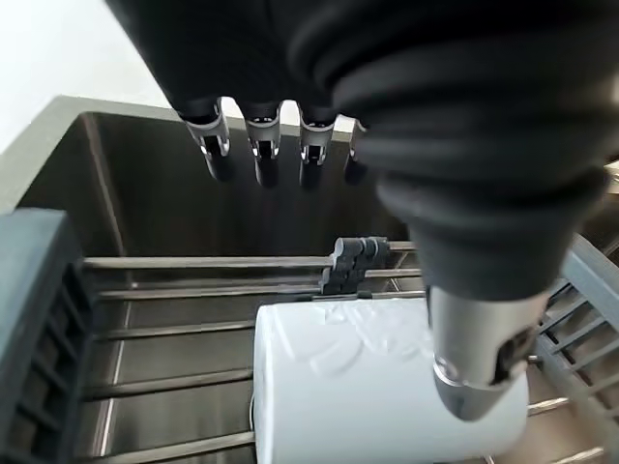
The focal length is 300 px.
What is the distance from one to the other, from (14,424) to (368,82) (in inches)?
6.05

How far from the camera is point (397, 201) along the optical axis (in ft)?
0.202

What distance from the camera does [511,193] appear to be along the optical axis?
1.89 inches

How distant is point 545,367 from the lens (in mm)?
243

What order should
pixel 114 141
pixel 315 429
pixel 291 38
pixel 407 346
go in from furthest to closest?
pixel 114 141 > pixel 407 346 > pixel 315 429 > pixel 291 38

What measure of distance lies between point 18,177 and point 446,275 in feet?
0.742

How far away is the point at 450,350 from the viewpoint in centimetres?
7.6

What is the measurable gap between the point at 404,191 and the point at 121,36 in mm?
504

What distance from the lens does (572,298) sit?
0.225 meters

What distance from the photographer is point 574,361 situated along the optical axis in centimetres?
22.5

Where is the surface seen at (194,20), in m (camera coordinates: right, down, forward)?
(-0.026, -0.048, 0.063)

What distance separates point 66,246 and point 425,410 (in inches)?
7.26

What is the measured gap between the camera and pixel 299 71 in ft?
0.208

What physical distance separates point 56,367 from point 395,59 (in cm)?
17.6

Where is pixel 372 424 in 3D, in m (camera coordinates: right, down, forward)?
(0.023, 0.073, 0.124)

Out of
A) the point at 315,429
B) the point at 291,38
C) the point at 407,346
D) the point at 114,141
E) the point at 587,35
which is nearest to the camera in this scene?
the point at 587,35

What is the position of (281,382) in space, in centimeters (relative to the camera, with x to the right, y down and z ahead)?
(-1.4, 5.4, 12.1)

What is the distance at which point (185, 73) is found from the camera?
0.259 ft

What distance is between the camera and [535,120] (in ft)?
0.137

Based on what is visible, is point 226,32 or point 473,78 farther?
point 226,32

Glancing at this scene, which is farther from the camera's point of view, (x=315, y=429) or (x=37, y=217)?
(x=37, y=217)

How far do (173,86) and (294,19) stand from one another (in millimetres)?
47

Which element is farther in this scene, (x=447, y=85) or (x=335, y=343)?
(x=335, y=343)
